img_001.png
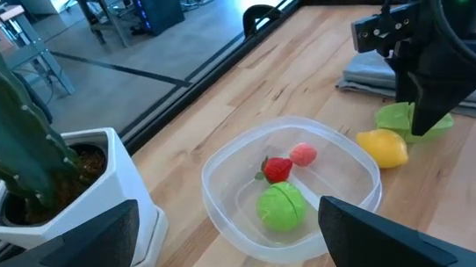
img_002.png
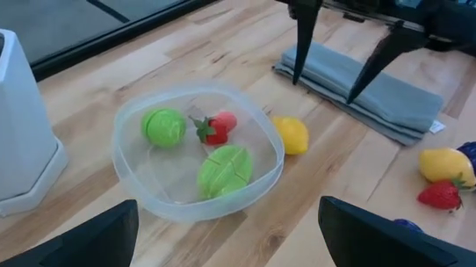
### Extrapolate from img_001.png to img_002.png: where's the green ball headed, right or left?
Left.

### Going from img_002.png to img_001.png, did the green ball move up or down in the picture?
Down.

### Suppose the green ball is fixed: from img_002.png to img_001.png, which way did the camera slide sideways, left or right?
Left.

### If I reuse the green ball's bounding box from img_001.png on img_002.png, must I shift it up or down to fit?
Up.

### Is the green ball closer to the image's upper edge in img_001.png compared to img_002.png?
No.

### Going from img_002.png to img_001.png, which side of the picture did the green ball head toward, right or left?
Right.

